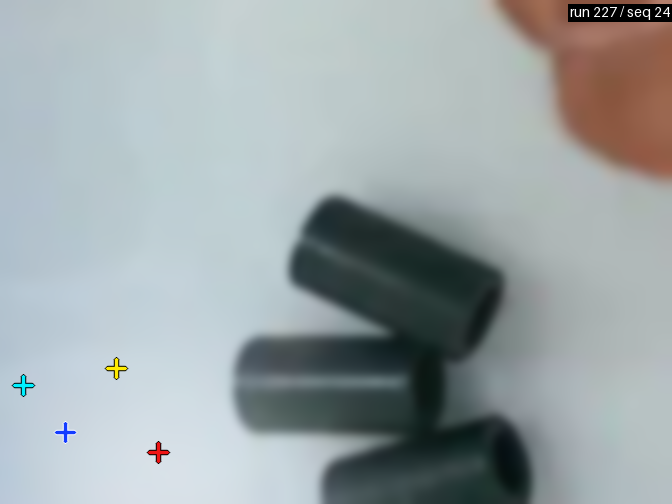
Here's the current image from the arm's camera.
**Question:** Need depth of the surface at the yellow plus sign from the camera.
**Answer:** 0.337 meters or so.

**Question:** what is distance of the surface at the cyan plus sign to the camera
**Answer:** 0.333 meters from the camera.

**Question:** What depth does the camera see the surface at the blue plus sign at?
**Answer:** It's 0.333 meters away.

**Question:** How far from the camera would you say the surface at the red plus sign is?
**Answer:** Around 0.334 meters.

